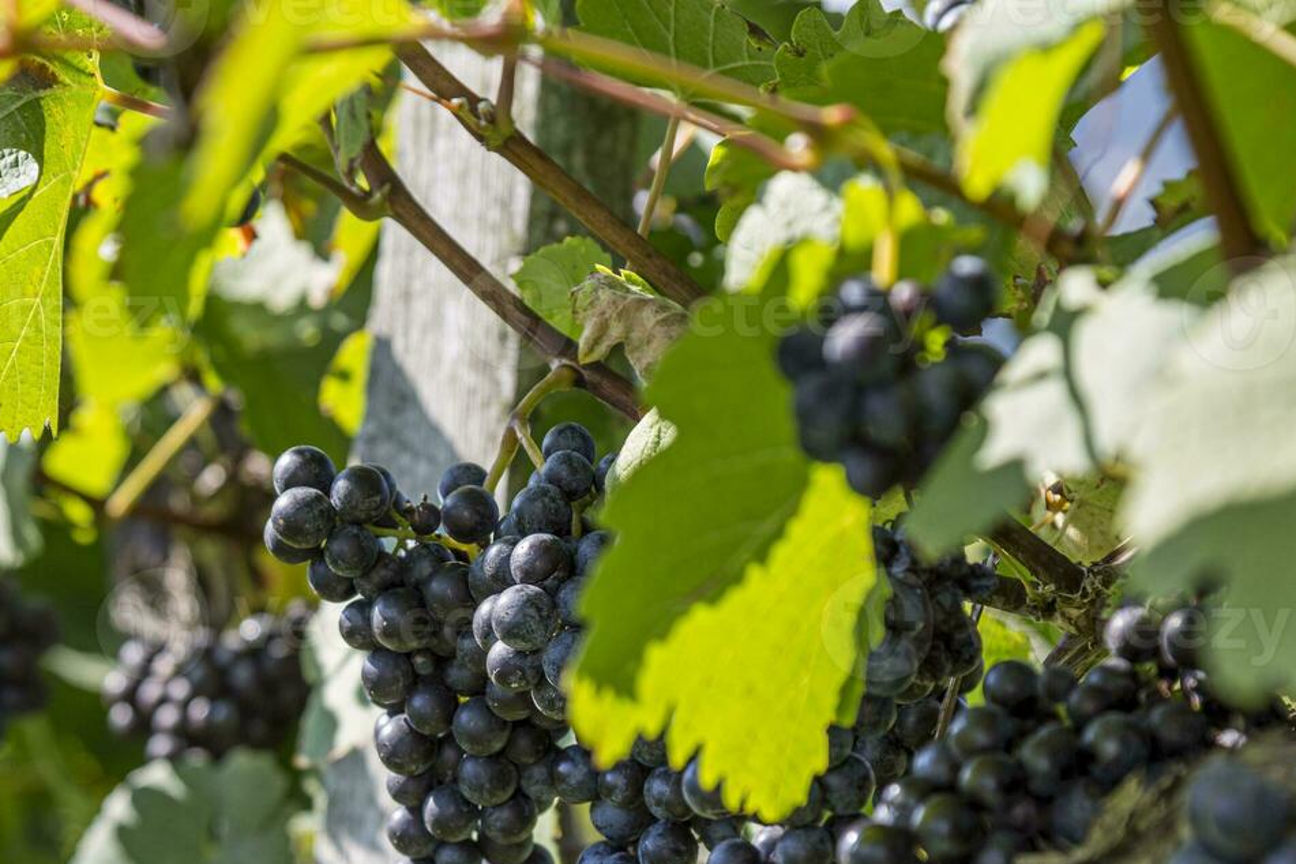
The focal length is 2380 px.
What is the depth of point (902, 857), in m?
0.493
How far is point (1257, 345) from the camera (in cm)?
41.0
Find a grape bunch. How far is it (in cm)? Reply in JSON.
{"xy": [763, 853], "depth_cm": 56.9}
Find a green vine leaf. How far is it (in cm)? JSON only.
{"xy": [725, 579], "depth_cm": 49.8}
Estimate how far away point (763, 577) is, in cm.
50.3
